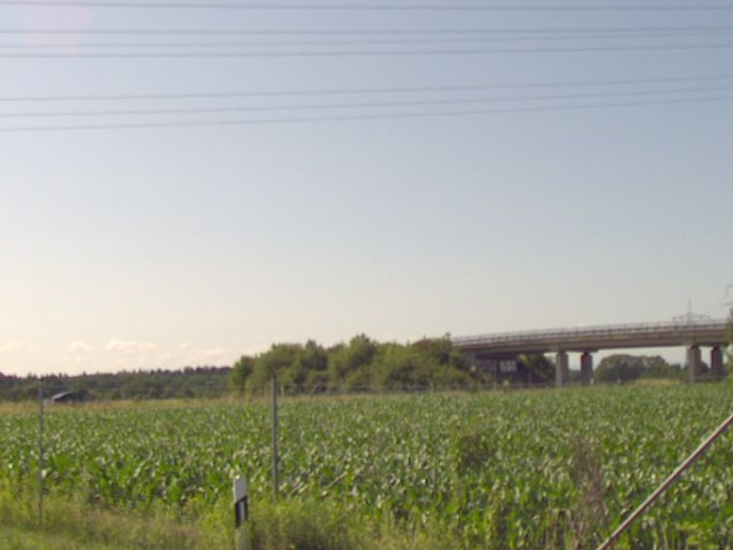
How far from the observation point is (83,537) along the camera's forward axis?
13.9 m

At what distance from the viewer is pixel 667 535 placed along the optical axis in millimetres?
12160

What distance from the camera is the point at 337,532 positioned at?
1063 centimetres

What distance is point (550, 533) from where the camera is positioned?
1333 centimetres

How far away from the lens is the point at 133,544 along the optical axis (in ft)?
42.7

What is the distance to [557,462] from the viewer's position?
942 inches

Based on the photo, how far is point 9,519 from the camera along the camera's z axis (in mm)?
15271

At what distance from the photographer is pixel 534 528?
13097mm

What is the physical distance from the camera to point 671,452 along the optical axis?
23133 mm
